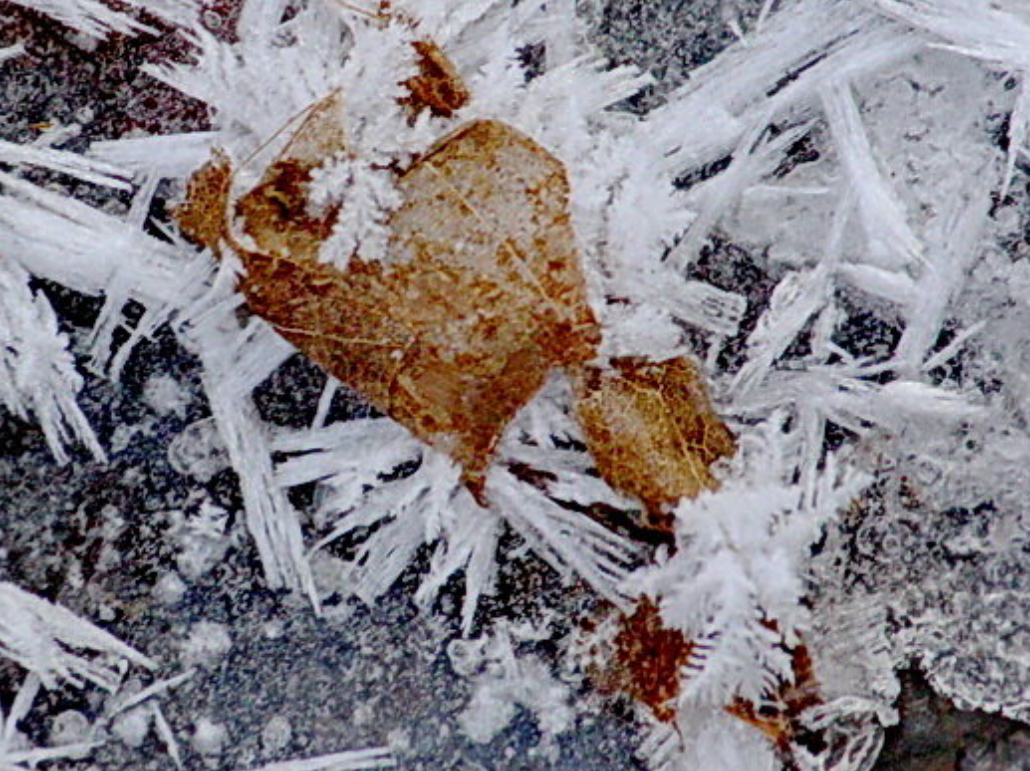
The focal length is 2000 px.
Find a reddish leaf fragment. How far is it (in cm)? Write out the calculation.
Position in the image: (427, 281)
Endpoints: (188, 200), (594, 347)
Size in the image = √((594 − 188)² + (347 − 200)²) = 432 px
Actual size ≈ 3.8 cm
Depth = focal length × actual size / size in the image = 2000 × 3.8 / 432 = 17.6 cm
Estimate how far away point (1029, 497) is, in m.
0.184
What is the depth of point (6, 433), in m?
0.187
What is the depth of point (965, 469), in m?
0.184
